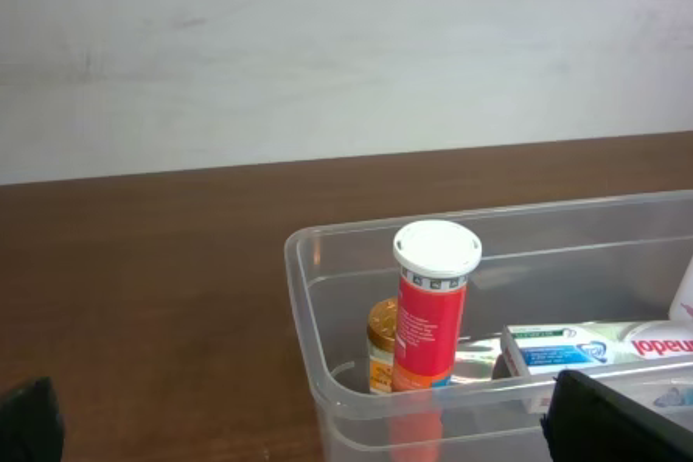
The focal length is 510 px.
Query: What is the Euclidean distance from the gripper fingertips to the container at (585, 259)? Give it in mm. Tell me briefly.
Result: Around 302 mm to the container at (585, 259).
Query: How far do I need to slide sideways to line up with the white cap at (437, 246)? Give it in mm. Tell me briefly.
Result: 52 mm right or so.
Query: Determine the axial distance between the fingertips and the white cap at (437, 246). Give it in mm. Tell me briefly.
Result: Around 107 mm forward.
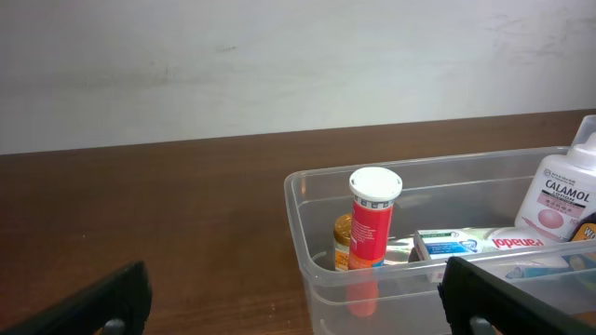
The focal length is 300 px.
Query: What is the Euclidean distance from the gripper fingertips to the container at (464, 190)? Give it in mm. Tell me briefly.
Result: Around 302 mm to the container at (464, 190).
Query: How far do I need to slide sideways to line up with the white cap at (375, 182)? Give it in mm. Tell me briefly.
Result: 52 mm right or so.
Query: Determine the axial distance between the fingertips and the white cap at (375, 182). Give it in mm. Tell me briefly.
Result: Around 107 mm forward.
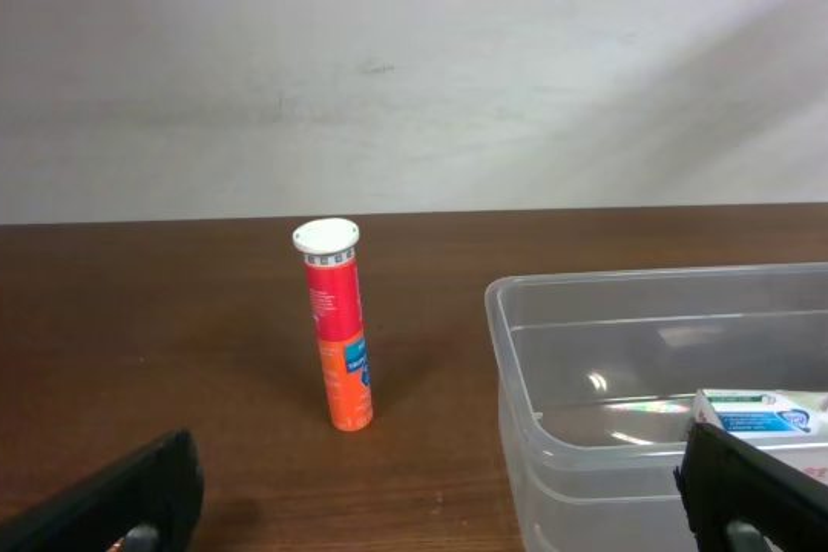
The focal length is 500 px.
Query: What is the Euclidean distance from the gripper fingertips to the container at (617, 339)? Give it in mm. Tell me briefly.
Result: Around 246 mm to the container at (617, 339).
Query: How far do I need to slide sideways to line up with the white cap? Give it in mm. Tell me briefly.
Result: 64 mm left or so.
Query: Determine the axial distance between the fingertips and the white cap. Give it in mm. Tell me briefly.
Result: Around 175 mm forward.
